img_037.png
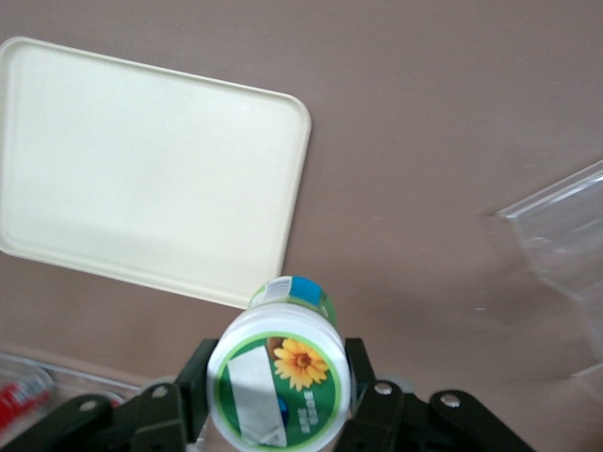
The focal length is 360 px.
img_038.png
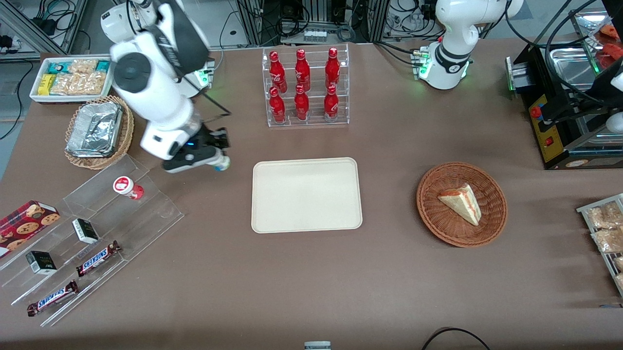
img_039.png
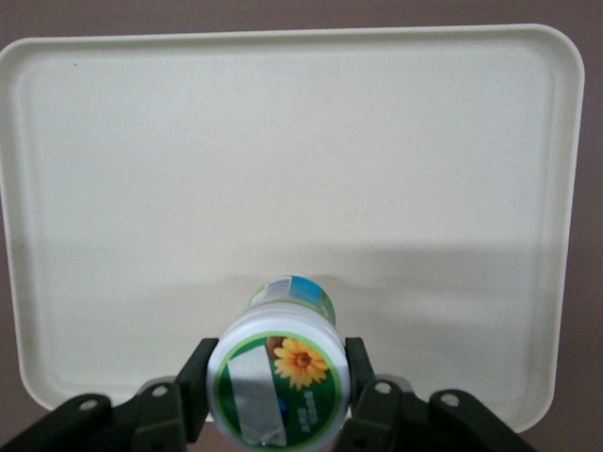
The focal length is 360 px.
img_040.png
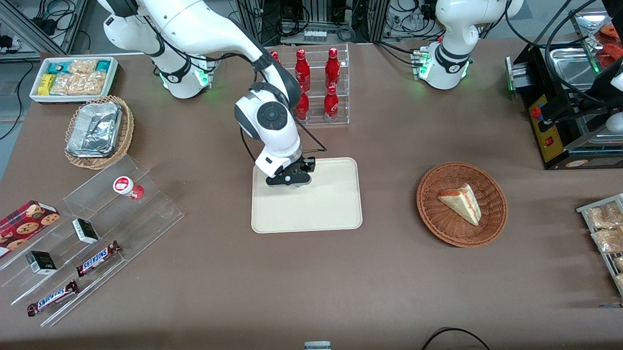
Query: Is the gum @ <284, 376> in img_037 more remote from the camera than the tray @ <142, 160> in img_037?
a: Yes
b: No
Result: b
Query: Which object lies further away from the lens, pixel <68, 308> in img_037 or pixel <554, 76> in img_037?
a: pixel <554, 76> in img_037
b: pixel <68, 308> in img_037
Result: b
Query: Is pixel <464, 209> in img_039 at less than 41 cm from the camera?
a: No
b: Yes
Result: b
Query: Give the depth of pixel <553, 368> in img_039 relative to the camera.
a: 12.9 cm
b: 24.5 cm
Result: b
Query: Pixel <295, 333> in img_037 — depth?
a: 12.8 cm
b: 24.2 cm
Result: a
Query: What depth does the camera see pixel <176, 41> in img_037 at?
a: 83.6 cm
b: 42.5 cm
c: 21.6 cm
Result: b
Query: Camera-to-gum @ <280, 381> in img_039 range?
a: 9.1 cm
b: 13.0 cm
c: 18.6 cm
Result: b
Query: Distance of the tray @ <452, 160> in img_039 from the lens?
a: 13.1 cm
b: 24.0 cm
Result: b
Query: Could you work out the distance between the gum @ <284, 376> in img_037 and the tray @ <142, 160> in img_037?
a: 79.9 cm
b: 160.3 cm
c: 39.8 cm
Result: c
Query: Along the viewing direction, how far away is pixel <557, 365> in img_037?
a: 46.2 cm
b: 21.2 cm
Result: a
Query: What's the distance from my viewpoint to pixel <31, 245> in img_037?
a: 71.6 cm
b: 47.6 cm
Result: b
